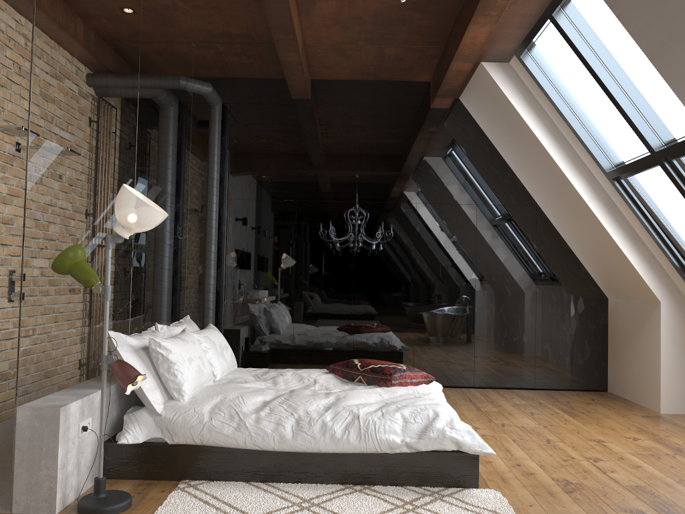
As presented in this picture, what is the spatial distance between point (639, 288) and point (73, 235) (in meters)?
4.89

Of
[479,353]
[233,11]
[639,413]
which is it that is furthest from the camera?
[479,353]

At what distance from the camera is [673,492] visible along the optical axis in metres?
3.28

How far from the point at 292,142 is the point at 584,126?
302 cm

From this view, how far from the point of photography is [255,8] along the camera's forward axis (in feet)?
16.1

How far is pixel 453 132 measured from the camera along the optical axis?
657 centimetres

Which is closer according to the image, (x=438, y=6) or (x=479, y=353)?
(x=438, y=6)

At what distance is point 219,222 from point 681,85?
15.2ft

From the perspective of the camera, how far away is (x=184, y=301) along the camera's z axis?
560 centimetres

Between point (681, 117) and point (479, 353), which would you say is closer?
point (681, 117)

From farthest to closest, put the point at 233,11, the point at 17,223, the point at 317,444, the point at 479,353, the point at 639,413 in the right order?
1. the point at 479,353
2. the point at 639,413
3. the point at 233,11
4. the point at 17,223
5. the point at 317,444

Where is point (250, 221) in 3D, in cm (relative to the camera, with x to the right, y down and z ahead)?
(-102, -40, 655)

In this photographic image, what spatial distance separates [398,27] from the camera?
521 cm

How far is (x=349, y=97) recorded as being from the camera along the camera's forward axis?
6.60 metres

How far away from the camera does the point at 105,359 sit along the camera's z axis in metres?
2.92

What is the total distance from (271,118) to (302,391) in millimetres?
3725

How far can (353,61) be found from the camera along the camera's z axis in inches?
239

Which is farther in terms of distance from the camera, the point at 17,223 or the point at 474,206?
the point at 474,206

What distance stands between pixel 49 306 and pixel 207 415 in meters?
1.03

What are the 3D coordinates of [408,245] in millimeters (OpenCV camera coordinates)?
(724, -121, 6521)

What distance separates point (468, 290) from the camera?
6.49m

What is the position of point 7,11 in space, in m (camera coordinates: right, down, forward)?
(-2.51, -1.84, 4.44)

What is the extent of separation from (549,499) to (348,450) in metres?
1.09
